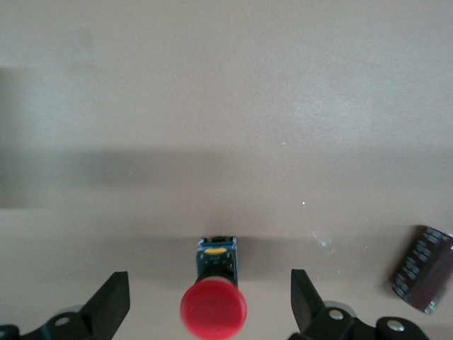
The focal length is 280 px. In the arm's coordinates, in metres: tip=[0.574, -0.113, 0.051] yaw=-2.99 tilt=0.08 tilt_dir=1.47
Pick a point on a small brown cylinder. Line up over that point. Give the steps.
Small brown cylinder: at (424, 270)
Going straight down, the gripper lands at: (215, 250)
Gap right in the image: about 0.162 m
Gap up in the image: about -0.026 m
Image right, in the arm's axes = (cos(yaw), sin(yaw)) = (cos(-2.99), sin(-2.99)) = (-0.989, -0.151)
Image up, in the arm's axes = (-sin(yaw), cos(yaw)) = (0.151, -0.989)
Move = gap right * image right + gap up * image up = 0.162 * (-0.989, -0.151) + (-0.026) * (0.151, -0.989) = (-0.164, 0.001) m
New position = tip + move = (0.574, -0.113) + (-0.164, 0.001) = (0.410, -0.112) m
Distance to move = sqrt((-0.164)^2 + 0.001^2) = 0.164 m
Lined up to begin with (within 0.02 m)? 0.164 >= 0.02, so no
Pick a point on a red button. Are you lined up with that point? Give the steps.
Red button: at (213, 309)
Going straight down, the gripper lands at: (215, 250)
Gap right in the image: about 0.001 m
Gap up in the image: about -0.019 m
Image right, in the arm's axes = (cos(yaw), sin(yaw)) = (cos(-2.99), sin(-2.99)) = (-0.989, -0.151)
Image up, in the arm's axes = (-sin(yaw), cos(yaw)) = (0.151, -0.989)
Move = gap right * image right + gap up * image up = 0.001 * (-0.989, -0.151) + (-0.019) * (0.151, -0.989) = (-0.004, 0.019) m
New position = tip + move = (0.574, -0.113) + (-0.004, 0.019) = (0.570, -0.094) m
Distance to move = sqrt((-0.004)^2 + 0.019^2) = 0.019 m
Lined up (within 0.02 m)? 0.019 < 0.02, so yes
